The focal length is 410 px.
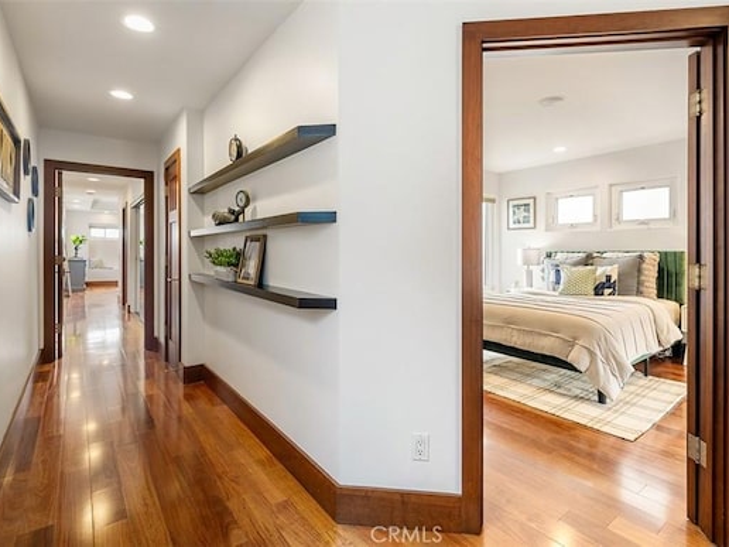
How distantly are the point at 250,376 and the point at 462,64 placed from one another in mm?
2146

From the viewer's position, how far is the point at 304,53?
1.98 metres

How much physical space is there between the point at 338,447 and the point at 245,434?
1.05 m

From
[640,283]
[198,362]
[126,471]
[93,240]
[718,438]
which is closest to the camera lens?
[718,438]

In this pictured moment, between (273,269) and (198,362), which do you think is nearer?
(273,269)

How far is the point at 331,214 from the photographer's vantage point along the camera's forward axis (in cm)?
169

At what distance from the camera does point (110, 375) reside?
3.83 m

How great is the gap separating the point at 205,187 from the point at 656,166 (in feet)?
15.9

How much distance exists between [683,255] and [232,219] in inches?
180

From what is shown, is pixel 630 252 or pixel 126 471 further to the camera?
pixel 630 252

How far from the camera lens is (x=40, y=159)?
4.22 meters

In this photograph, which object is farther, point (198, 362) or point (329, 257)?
point (198, 362)

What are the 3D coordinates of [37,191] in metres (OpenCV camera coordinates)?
(-2.97, -0.75, 3.89)

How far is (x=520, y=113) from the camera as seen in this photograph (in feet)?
12.2

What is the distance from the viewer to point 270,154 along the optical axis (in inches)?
83.8

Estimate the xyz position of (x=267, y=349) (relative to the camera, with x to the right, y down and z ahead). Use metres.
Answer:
(-0.56, 0.45, 2.41)

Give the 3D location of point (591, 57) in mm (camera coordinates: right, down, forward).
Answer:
(1525, -1448, 2639)

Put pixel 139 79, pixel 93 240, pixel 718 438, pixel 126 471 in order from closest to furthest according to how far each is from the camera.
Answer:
pixel 718 438 → pixel 126 471 → pixel 139 79 → pixel 93 240

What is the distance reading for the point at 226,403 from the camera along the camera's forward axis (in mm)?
3018

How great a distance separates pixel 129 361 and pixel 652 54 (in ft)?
17.0

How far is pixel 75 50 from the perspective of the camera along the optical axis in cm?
258

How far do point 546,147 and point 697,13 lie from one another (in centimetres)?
366

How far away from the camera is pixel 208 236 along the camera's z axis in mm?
3438
